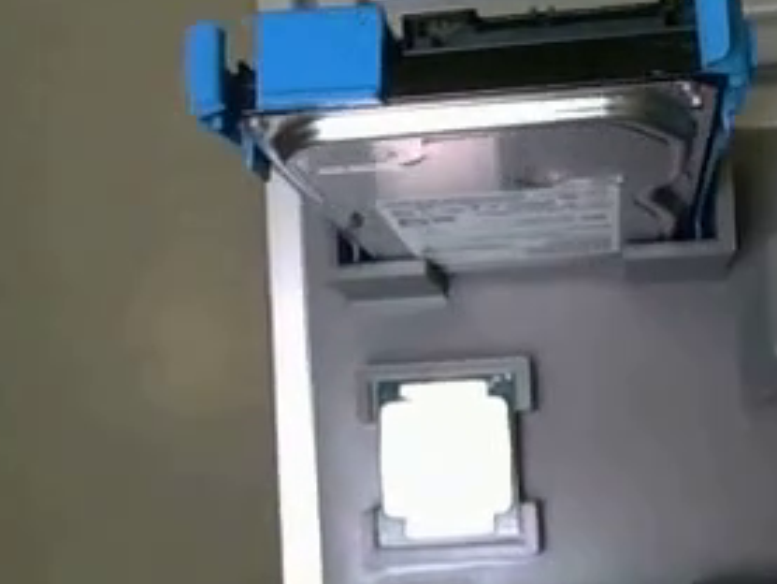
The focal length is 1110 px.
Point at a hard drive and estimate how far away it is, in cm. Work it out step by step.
Position in the image: (469, 141)
Edges: (243, 148), (730, 120)
Apparent span = sqrt((730 - 243)**2 + (148 - 120)**2) = 488 px
Real span ~ 10.8 cm
Depth = focal length * real span / apparent span = 1110 * 10.8 / 488 = 24.6 cm
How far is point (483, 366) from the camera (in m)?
0.359
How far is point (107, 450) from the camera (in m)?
1.298
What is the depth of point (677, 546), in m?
0.361
